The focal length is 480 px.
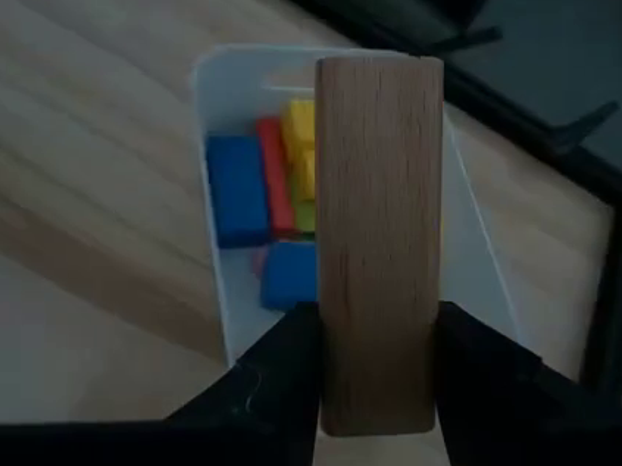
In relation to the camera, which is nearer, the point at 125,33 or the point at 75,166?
the point at 75,166

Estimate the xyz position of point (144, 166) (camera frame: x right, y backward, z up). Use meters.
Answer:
(-0.104, -0.306, 0.042)

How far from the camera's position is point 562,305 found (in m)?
0.348

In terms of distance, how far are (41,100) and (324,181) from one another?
0.932 ft

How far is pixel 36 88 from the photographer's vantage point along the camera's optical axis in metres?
0.308

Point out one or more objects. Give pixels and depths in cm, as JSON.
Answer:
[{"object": "bare-wood bar", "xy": [378, 222], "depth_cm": 9.2}]

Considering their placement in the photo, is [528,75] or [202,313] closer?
[202,313]

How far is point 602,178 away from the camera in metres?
0.385

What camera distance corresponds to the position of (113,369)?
258 millimetres

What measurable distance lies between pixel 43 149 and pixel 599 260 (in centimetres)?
40.8

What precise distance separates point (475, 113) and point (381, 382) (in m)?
0.350

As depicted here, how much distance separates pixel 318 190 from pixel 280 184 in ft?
0.652

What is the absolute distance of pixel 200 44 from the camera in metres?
0.354

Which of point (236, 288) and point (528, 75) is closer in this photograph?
point (236, 288)

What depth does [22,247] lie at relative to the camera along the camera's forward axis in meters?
0.270

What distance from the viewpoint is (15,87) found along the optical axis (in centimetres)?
30.5

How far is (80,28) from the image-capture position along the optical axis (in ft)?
1.093

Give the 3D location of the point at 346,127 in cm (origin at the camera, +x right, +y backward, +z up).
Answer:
(0.7, -9.0, 2.0)
